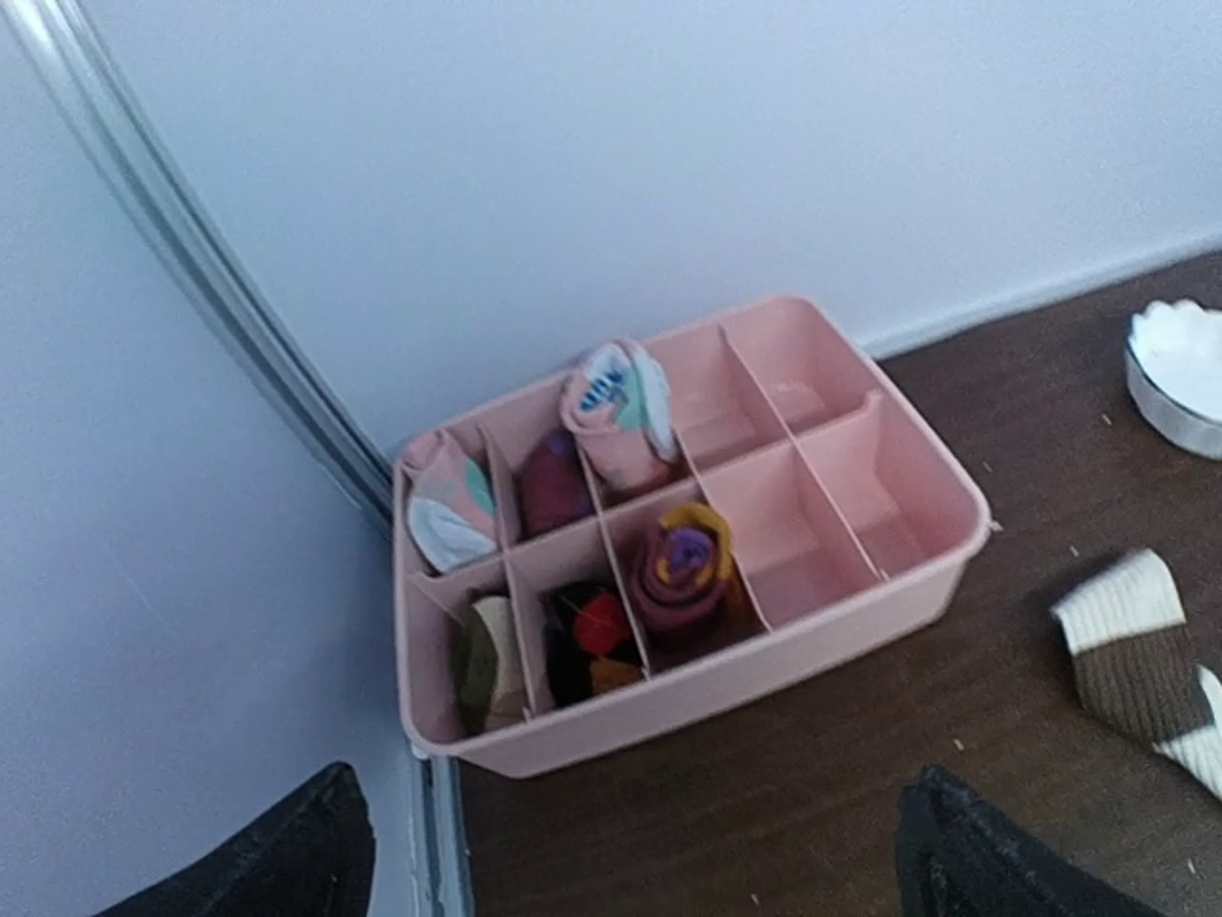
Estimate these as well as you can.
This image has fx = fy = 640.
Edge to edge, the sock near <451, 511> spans 5.4 centimetres.
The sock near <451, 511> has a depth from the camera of 37.7 centimetres.
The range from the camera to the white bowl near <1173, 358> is 37.4 centimetres.
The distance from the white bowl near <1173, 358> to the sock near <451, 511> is 54.7 centimetres.
